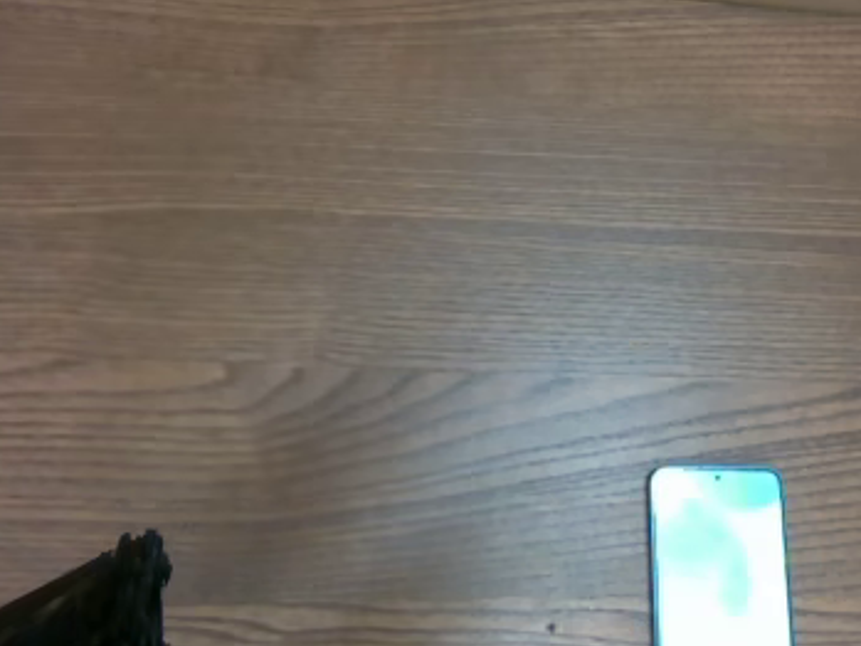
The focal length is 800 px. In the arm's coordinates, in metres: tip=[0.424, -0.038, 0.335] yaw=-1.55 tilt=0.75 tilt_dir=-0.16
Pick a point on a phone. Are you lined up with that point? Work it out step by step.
Phone: pixel (716, 506)
Where the gripper would land if it went straight down: (441, 552)
Error right in the image ≈ 0.147 m
Error up in the image ≈ 0.025 m
Image right, in the arm's axes = (cos(yaw), sin(yaw)) = (cos(-1.55), sin(-1.55)) = (0.021, -1.000)
Image up, in the arm's axes = (-sin(yaw), cos(yaw)) = (1.000, 0.021)
Move = error right · image right + error up · image up = 0.147 · (0.021, -1.000) + 0.025 · (1.000, 0.021) = (0.028, -0.146) m
Goal = tip + move = (0.424, -0.038) + (0.028, -0.146) = (0.452, -0.184) m
Distance to move = √(0.028² + (-0.146)²) = 0.149 m
Lined up (within 0.02 m)? 0.149 ≥ 0.02, so no
